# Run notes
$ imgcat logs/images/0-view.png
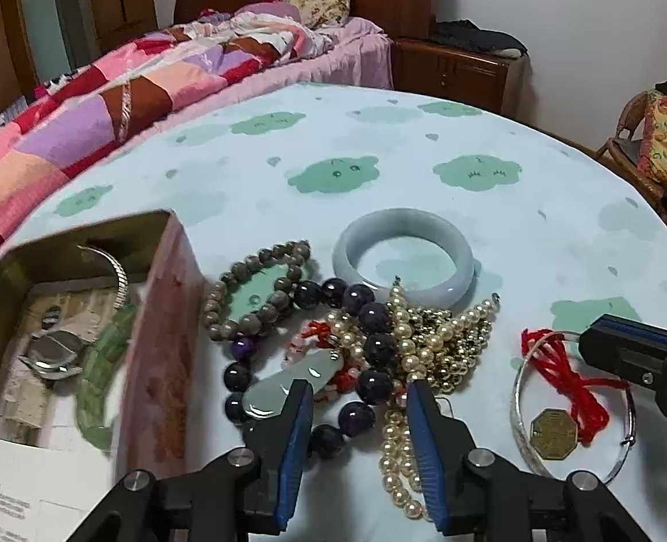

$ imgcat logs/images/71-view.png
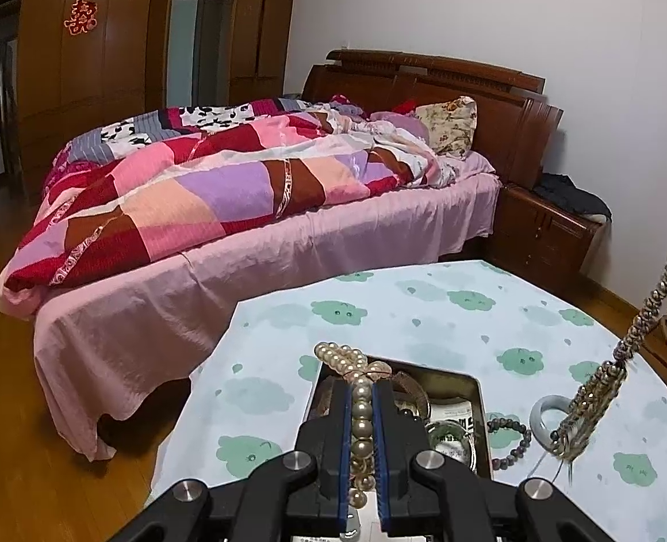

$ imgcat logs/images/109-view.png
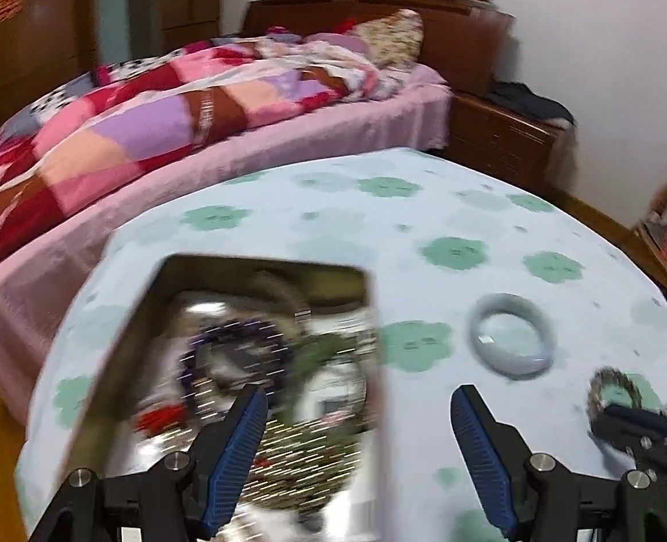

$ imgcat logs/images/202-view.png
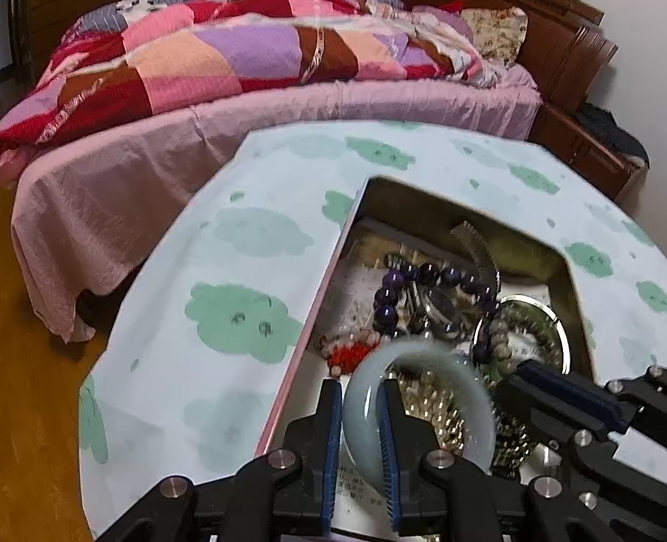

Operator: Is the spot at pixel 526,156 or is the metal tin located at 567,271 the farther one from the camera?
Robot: the spot at pixel 526,156
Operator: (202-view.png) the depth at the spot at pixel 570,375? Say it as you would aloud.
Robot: twelve centimetres
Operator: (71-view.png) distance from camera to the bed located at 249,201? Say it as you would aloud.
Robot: ninety-one centimetres
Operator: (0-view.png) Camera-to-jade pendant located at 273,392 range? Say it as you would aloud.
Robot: thirteen centimetres
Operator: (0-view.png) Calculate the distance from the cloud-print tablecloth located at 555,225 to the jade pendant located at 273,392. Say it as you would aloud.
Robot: twenty centimetres
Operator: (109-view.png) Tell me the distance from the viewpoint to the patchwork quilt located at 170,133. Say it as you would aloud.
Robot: seventy-six centimetres
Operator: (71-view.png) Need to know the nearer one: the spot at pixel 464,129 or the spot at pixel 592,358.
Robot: the spot at pixel 592,358
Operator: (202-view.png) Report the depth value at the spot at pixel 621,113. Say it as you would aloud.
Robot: one hundred twenty-three centimetres
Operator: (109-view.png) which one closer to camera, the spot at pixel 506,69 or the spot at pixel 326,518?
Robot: the spot at pixel 326,518
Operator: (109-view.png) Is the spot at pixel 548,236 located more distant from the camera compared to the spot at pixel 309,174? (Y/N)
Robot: N
